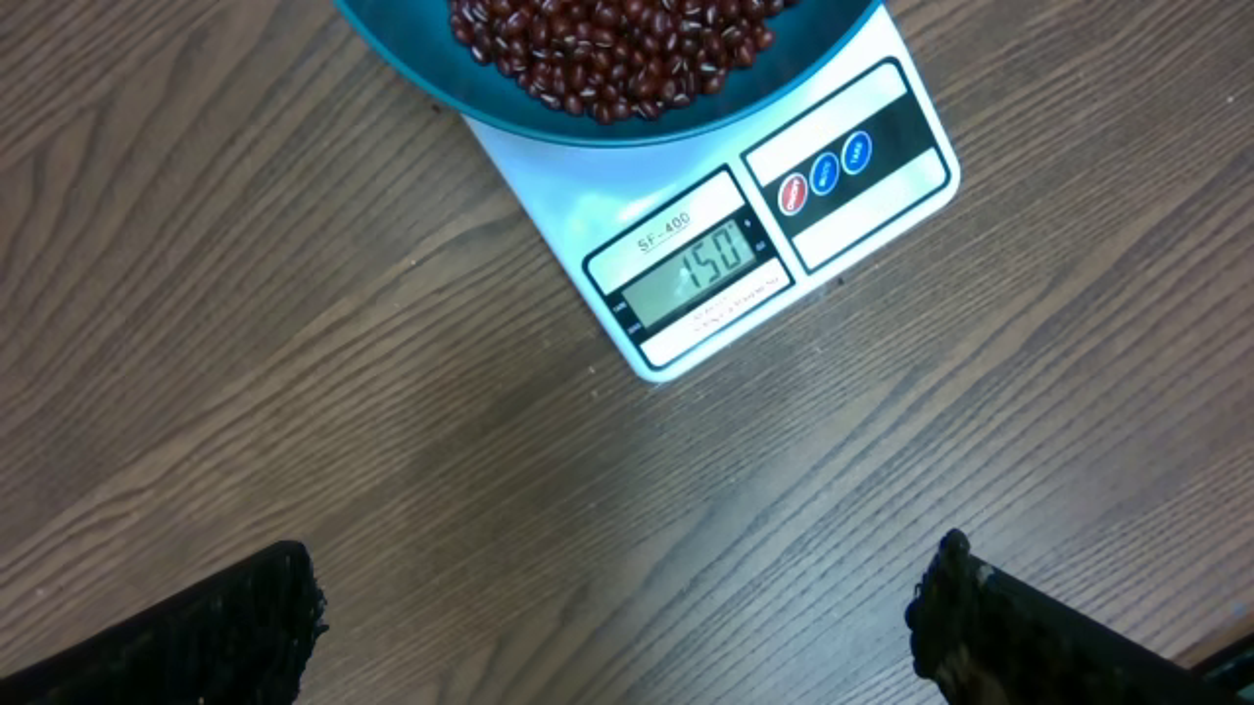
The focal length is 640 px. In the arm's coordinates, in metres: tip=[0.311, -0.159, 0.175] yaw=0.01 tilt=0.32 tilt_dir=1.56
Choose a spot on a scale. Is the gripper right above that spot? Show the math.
Scale: pixel (702, 226)
Going straight down, the gripper lands at: (623, 372)
Offset right in the picture ≈ 0.031 m
Offset up in the picture ≈ 0.062 m
Picture right, in the arm's axes = (cos(yaw), sin(yaw)) = (cos(0.01), sin(0.01)) = (1.000, 0.010)
Picture up, in the arm's axes = (-sin(yaw), cos(yaw)) = (-0.010, 1.000)
Move = offset right × picture right + offset up × picture up = 0.031 × (1.000, 0.010) + 0.062 × (-0.010, 1.000) = (0.030, 0.062) m
Target = tip + move = (0.311, -0.159) + (0.030, 0.062) = (0.341, -0.097) m
Distance to move = √(0.030² + 0.062²) = 0.069 m
Lined up (within 0.02 m)? 0.069 ≥ 0.02, so no
